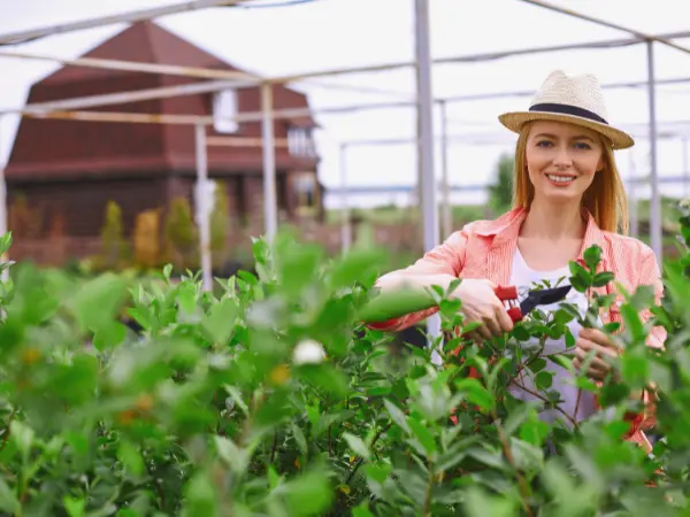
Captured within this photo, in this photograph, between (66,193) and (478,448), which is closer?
(478,448)

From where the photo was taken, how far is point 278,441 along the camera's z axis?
124 cm

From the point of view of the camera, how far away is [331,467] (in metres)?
1.23

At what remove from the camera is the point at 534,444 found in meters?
1.01

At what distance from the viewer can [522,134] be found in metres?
2.32

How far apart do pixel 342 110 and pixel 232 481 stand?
9.40m

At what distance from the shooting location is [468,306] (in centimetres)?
134

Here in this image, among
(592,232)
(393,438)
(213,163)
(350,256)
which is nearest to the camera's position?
(350,256)

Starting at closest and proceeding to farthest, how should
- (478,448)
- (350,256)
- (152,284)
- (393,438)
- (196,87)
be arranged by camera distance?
(350,256) < (478,448) < (393,438) < (152,284) < (196,87)

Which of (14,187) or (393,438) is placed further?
(14,187)

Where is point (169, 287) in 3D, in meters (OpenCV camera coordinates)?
(-0.29, 0.05, 1.51)

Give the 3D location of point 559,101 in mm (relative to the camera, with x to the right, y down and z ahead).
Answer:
(508, -372, 2195)

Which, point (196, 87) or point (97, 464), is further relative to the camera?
point (196, 87)

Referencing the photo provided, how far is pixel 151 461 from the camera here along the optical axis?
3.86 ft

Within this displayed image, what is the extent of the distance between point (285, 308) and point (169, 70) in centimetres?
644

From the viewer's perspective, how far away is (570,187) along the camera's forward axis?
2162mm

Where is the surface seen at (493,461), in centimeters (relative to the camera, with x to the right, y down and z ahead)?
(15, 21, 94)

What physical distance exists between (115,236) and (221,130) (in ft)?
26.1

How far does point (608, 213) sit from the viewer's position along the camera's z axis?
233cm

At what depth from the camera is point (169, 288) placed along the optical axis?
1.48 metres

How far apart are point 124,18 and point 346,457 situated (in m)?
3.90

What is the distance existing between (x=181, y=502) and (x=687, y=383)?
22.6 inches

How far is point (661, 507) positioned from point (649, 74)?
599 centimetres
